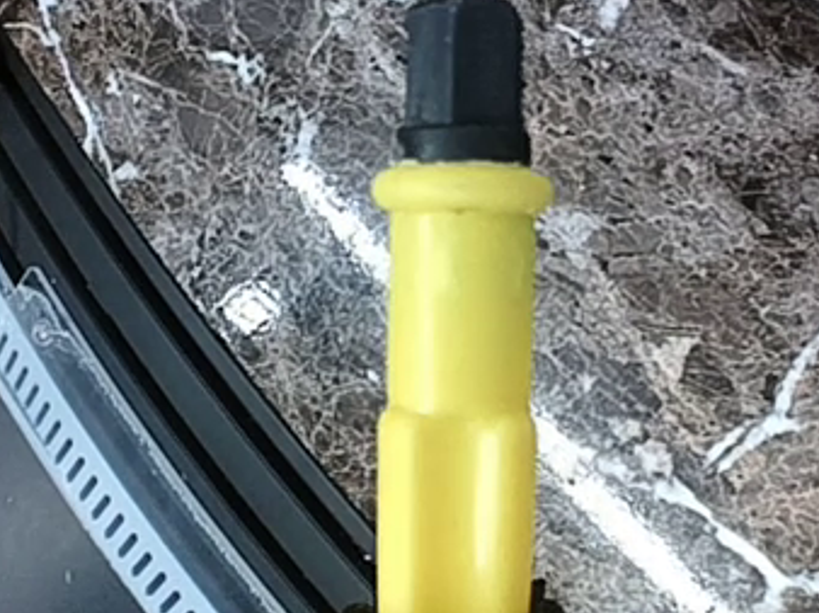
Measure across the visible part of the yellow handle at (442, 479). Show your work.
Physical size ≈ 1.6 cm
Edge pixels: (379, 479), (534, 479)
Apparent size = 534 - 379 = 155 px
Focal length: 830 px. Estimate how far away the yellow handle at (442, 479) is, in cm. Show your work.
Distance = focal length · physical size / apparent size = 830 · 1.6 / 155 = 8.6 cm
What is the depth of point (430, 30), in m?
0.084
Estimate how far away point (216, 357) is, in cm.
32.4
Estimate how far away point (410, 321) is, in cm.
8.3
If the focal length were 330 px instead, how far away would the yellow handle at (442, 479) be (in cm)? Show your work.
Distance = focal length · physical size / apparent size = 330 · 1.6 / 155 = 3.4 cm
